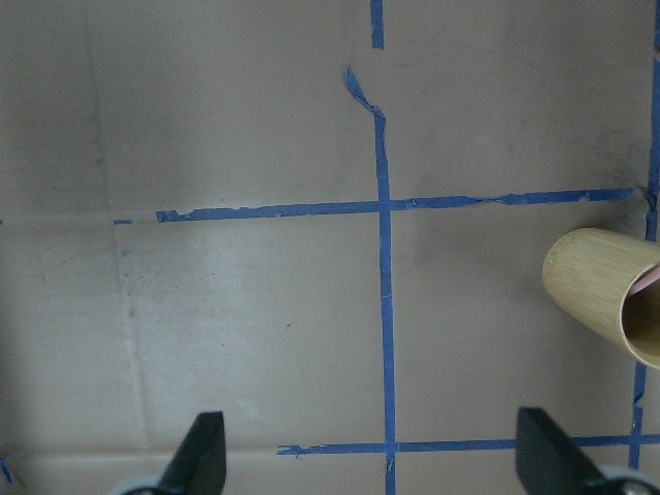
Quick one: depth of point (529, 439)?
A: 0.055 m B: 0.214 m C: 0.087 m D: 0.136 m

D

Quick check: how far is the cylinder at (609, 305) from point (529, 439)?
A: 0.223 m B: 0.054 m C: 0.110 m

A

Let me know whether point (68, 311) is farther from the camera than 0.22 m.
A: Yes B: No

A

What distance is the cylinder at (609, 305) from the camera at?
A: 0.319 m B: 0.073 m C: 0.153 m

A

